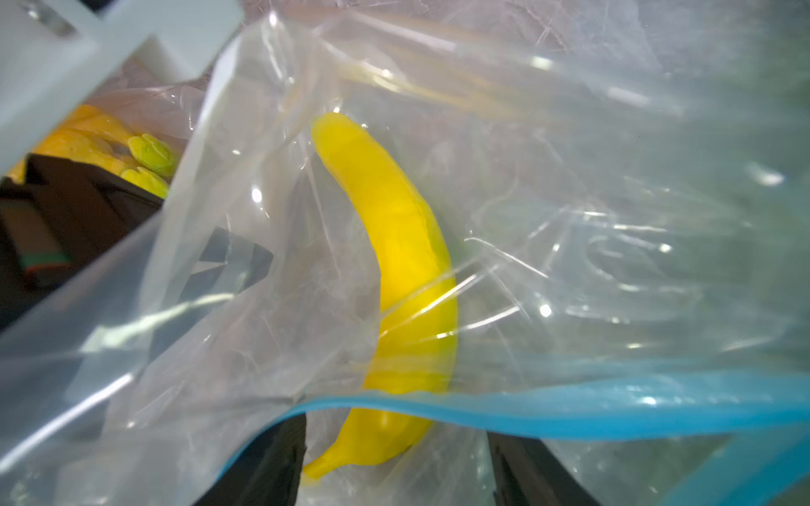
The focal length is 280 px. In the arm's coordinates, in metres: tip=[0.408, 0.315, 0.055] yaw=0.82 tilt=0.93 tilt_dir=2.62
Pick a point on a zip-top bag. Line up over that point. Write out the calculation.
Zip-top bag: pixel (570, 197)
Spot straight below the gripper: (423, 403)
Error right in the image ≈ 0.079 m
Error up in the image ≈ 0.088 m
Image right, in the arm's axes = (cos(yaw), sin(yaw)) = (cos(0.82), sin(0.82)) = (0.682, 0.731)
Image up, in the arm's axes = (-sin(yaw), cos(yaw)) = (-0.731, 0.682)
Move = error right * image right + error up * image up = 0.079 * (0.682, 0.731) + 0.088 * (-0.731, 0.682) = (-0.010, 0.118) m
Target = tip + move = (0.408, 0.315) + (-0.010, 0.118) = (0.398, 0.433) m
Distance to move = sqrt((-0.010)^2 + 0.118^2) = 0.118 m
Lined up to begin with (within 0.02 m)? 0.118 >= 0.02, so no
